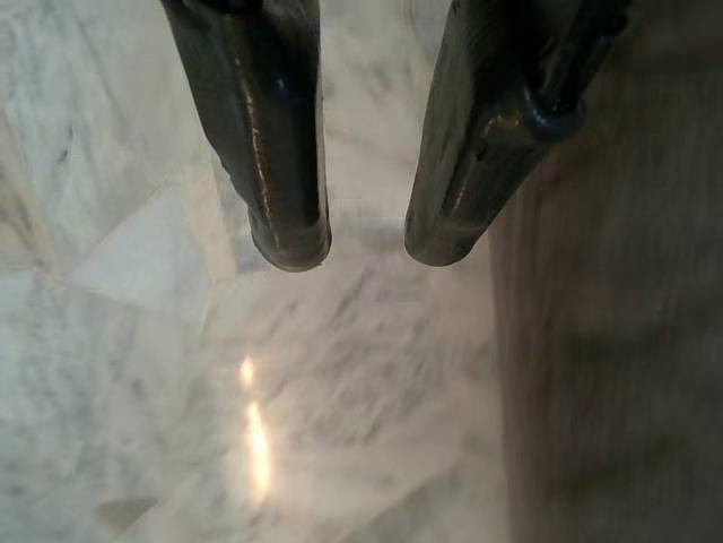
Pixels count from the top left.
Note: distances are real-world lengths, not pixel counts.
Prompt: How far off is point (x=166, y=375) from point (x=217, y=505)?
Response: around 0.273 meters

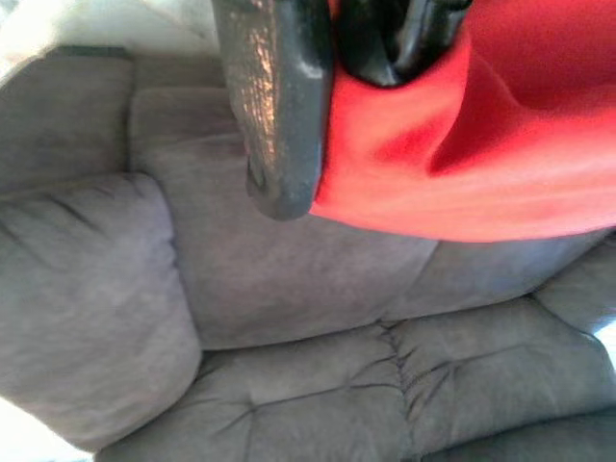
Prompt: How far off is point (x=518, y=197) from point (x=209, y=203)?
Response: around 0.457 meters

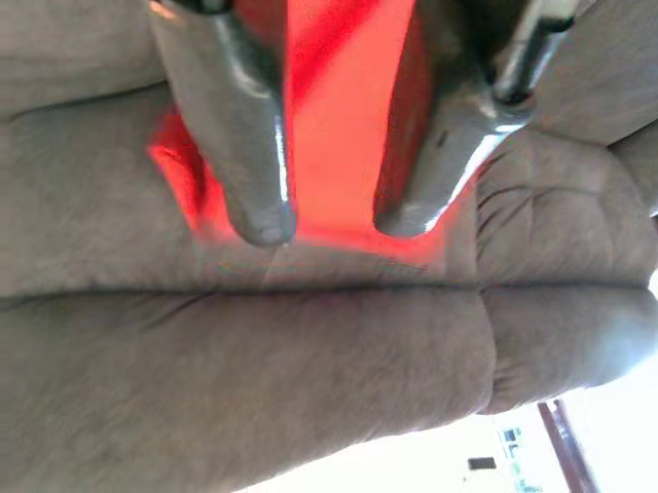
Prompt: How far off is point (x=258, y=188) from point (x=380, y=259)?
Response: around 0.498 meters

